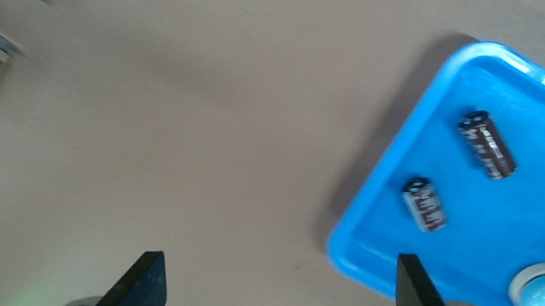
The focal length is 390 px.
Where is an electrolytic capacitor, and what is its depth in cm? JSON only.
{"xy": [478, 129], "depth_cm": 34.5}
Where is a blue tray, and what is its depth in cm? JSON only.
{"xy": [508, 225], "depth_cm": 40.4}
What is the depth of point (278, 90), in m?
0.37
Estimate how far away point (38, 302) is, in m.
0.46
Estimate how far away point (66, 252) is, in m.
0.44
